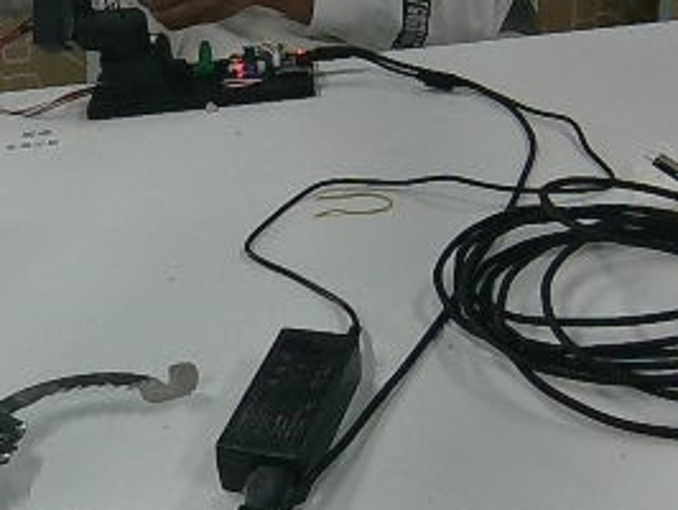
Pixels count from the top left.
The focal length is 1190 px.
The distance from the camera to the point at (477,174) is 86 centimetres.
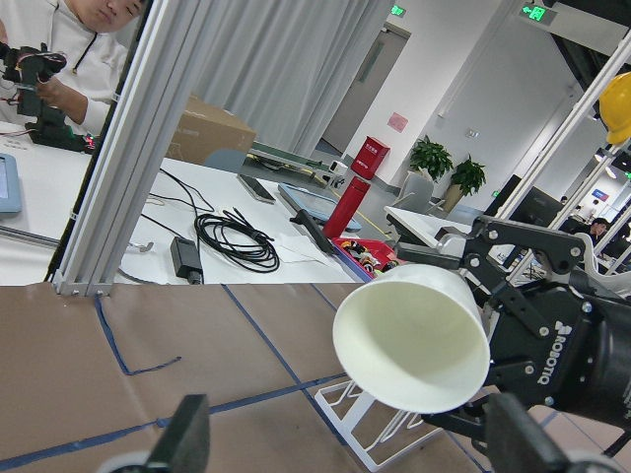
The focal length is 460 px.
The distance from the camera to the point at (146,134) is 52 centimetres.
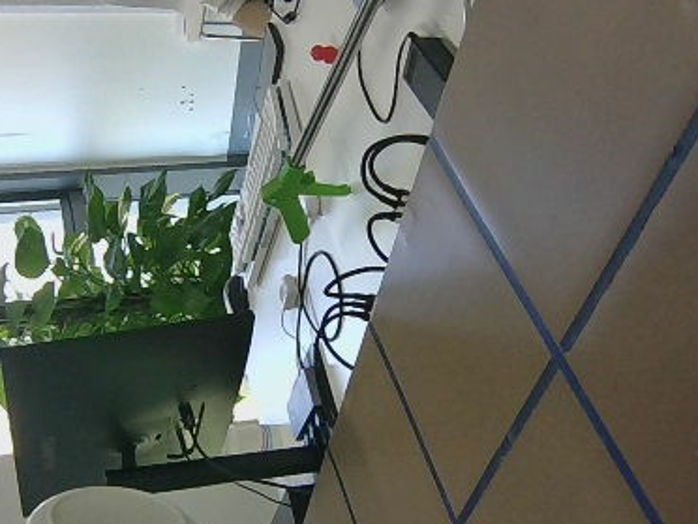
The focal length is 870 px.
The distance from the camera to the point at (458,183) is 71 centimetres.
